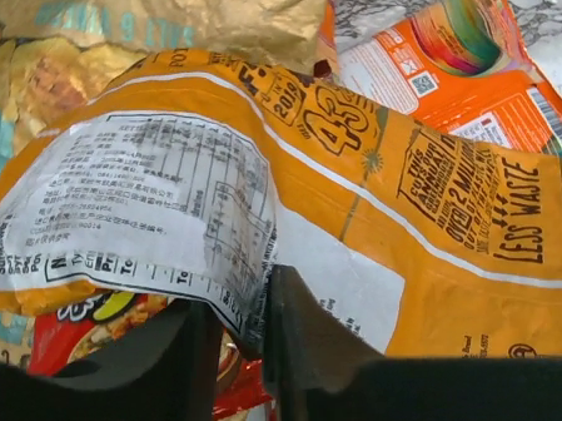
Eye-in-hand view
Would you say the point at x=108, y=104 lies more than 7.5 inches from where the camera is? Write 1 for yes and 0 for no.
0
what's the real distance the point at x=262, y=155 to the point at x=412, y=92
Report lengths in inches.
5.3 inches
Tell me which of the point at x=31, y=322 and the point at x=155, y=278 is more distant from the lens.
the point at x=31, y=322
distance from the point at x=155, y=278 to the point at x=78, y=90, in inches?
6.7 inches
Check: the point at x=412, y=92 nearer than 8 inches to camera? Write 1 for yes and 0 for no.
0
